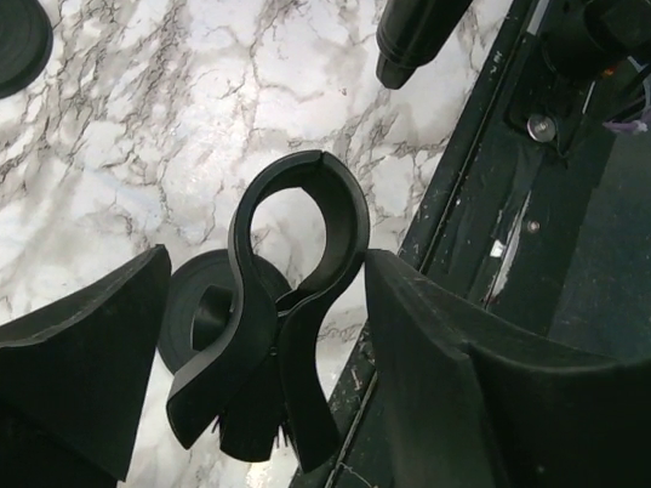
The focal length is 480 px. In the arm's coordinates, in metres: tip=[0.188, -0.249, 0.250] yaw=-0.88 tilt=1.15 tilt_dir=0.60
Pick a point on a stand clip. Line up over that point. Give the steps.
Stand clip: at (300, 233)
Where the gripper would land: (228, 303)
Gap right in the picture ~ 0.057 m
Gap up in the picture ~ 0.057 m
Picture right, in the arm's axes = (cos(yaw), sin(yaw)) = (cos(-0.88), sin(-0.88)) = (0.637, -0.771)
Picture up, in the arm's axes = (-sin(yaw), cos(yaw)) = (0.771, 0.637)
Move = gap right * picture right + gap up * picture up = 0.057 * (0.637, -0.771) + 0.057 * (0.771, 0.637) = (0.080, -0.008) m
New position = tip + move = (0.188, -0.249) + (0.080, -0.008) = (0.268, -0.257) m
Length of the move = sqrt(0.080**2 + (-0.008)**2) = 0.080 m
Lined up to begin with (within 0.02 m)? 0.080 >= 0.02, so no
